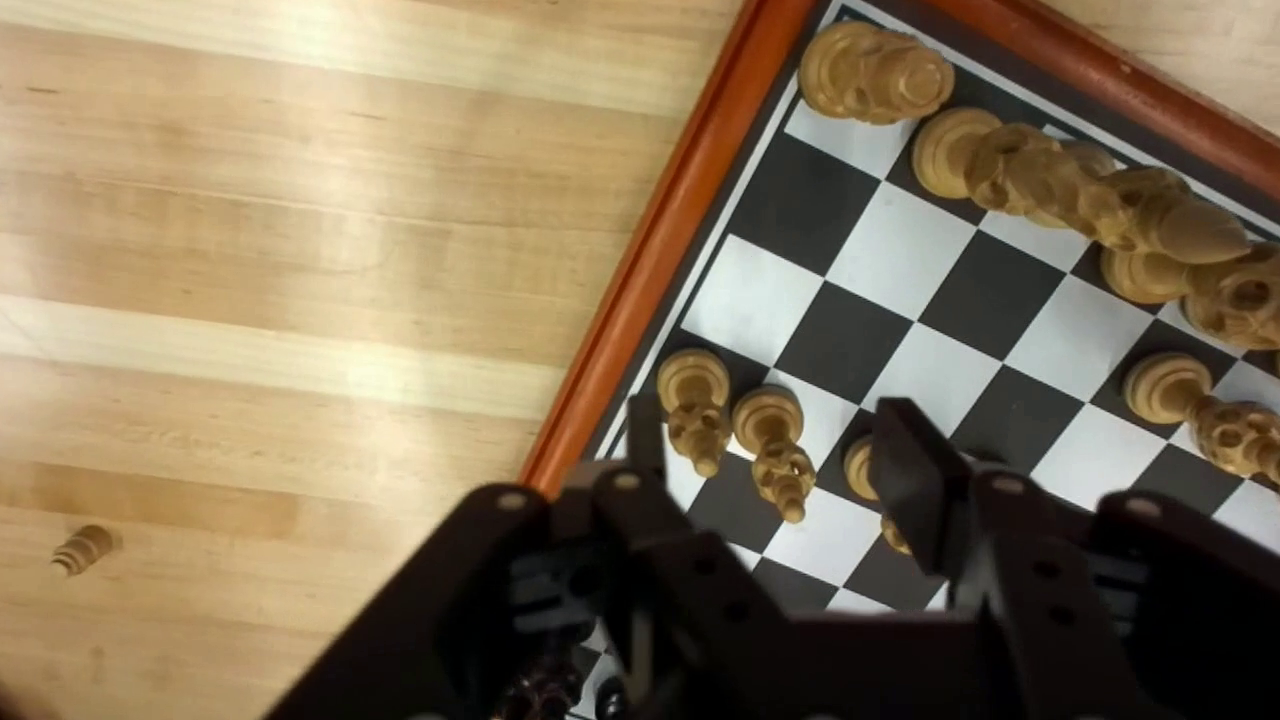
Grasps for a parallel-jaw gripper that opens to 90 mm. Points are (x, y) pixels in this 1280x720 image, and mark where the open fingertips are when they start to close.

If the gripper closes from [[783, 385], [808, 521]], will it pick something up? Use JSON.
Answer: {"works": true}

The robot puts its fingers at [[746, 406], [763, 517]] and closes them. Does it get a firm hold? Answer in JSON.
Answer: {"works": false, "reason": "blocked"}

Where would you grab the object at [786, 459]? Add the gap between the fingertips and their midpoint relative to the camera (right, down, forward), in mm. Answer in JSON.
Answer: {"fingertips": [[753, 510], [808, 409]], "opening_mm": 43, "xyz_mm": [47, 34, 252]}

